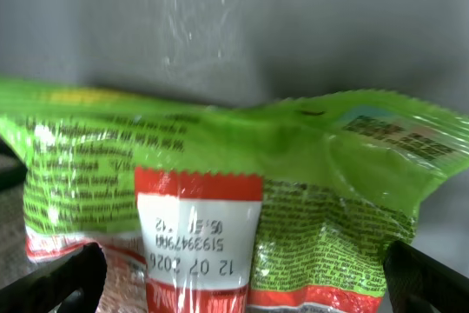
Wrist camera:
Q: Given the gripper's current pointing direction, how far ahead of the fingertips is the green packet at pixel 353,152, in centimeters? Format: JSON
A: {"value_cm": 1.2}
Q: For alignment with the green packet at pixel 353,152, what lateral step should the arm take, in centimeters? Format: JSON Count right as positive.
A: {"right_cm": 3.5}
